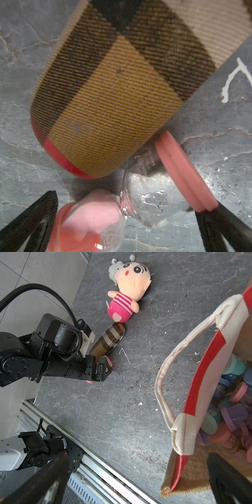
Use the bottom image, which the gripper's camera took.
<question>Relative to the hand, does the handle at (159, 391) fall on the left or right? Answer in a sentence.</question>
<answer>The lateral correction needed for the handle at (159, 391) is to the right.</answer>
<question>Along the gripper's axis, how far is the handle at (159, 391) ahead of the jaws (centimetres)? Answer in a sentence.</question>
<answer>Ignoring sideways offset, the handle at (159, 391) is ahead of the fingertips along the approach axis by 13 cm.</answer>
